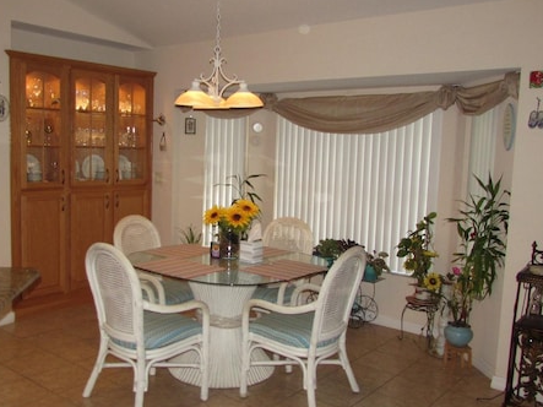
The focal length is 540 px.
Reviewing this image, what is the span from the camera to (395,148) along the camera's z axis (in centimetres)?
454

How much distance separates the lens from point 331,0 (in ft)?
12.3

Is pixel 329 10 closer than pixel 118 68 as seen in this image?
Yes

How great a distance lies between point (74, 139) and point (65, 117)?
206mm

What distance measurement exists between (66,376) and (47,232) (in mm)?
1585

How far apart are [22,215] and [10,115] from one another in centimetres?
81

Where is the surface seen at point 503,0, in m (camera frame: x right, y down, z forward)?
(1.40, -1.23, 3.36)

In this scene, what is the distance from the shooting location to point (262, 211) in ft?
17.4

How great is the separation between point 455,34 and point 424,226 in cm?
137

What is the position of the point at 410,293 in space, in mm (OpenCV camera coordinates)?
(1139, 744, 4542)

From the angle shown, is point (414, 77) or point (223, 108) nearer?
point (223, 108)

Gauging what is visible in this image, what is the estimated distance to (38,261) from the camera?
453 centimetres

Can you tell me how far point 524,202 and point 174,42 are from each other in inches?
133

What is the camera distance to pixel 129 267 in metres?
2.65

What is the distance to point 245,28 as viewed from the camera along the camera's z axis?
448 cm

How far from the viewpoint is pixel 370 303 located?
4748mm

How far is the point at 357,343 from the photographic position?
166 inches

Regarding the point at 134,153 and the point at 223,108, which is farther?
the point at 134,153

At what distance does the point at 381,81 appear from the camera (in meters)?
4.13

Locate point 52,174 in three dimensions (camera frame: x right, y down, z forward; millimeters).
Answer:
(-1913, -251, 4598)

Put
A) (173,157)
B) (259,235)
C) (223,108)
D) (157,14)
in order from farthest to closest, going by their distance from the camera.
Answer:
(173,157) > (157,14) > (259,235) > (223,108)

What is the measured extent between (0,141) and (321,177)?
2.73 m

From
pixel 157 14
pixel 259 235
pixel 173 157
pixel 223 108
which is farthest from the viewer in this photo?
pixel 173 157
